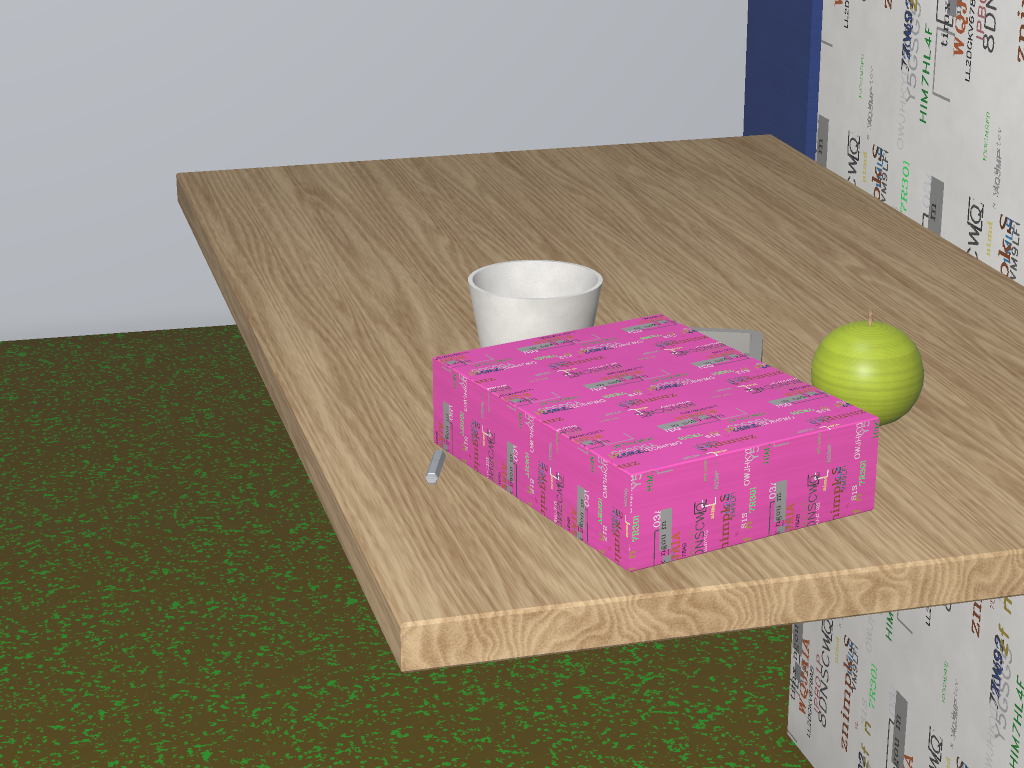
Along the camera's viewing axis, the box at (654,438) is 1.23 metres out.
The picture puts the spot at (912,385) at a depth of 1.38 metres.
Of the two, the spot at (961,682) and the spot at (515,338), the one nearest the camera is the spot at (515,338).
